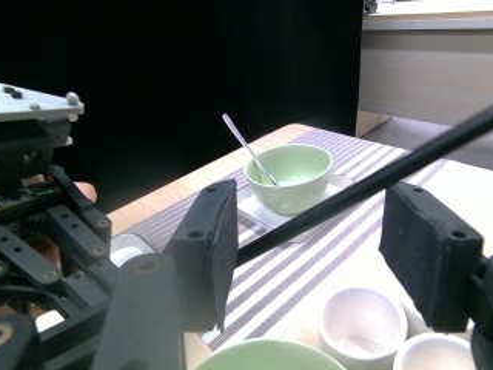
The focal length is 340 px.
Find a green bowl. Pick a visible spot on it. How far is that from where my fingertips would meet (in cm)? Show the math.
Where the fingertips would meet: at (307, 203), depth ≈ 11.2 cm
Green bowl: at (296, 162), depth ≈ 51.1 cm
Ahead = object depth - fingertip depth = 51.1 - 11.2 = 39.9 cm
Right of the fingertips ≈ 1.4 cm
Down from the fingertips ≈ -3.9 cm
Straight-line distance = sqrt(ahead^2 + right^2 + down^2) = sqrt(39.9^2 + 1.4^2 + (-3.9)^2) = 40.1 cm
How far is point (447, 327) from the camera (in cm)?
7.6
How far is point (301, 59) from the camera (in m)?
1.20
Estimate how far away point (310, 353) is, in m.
0.21
